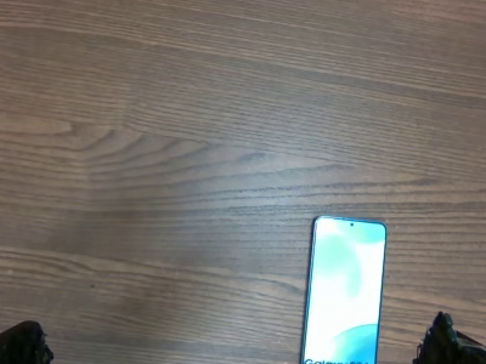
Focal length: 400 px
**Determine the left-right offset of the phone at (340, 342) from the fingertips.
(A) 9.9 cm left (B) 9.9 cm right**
(B) 9.9 cm right

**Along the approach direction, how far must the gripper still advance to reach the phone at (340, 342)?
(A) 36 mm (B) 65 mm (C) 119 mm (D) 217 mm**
(D) 217 mm

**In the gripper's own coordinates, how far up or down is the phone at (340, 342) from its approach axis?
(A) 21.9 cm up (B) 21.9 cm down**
(B) 21.9 cm down

